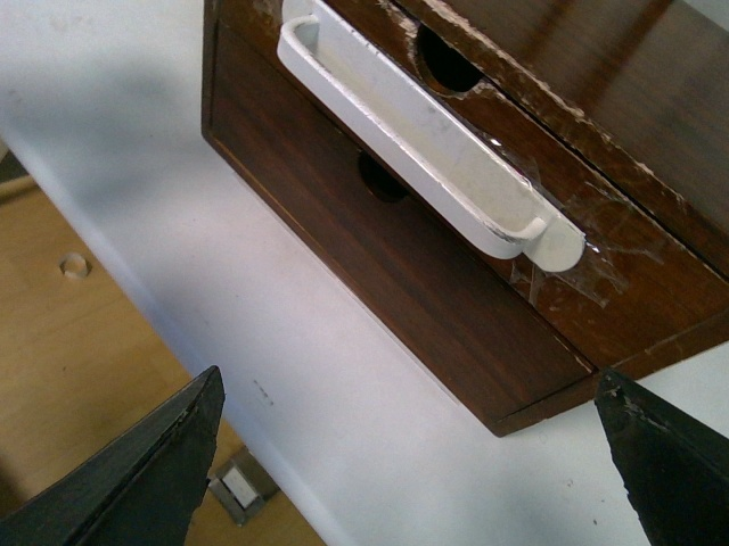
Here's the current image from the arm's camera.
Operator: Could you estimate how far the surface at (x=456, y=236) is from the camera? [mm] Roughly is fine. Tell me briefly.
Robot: 259 millimetres, roughly.
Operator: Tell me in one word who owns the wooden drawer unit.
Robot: Unknown
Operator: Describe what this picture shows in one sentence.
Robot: Two dark gripper fingers reach toward a worn, dark brown wooden drawer unit with a white handle taped to its front, standing on a white surface above a wood-coloured floor.
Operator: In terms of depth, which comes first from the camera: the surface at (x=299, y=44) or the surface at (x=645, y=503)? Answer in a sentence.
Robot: The surface at (x=645, y=503) is the nearer one.
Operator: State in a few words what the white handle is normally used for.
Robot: Pulling a drawer open
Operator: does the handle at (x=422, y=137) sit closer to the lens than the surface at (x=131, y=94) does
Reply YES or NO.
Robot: YES
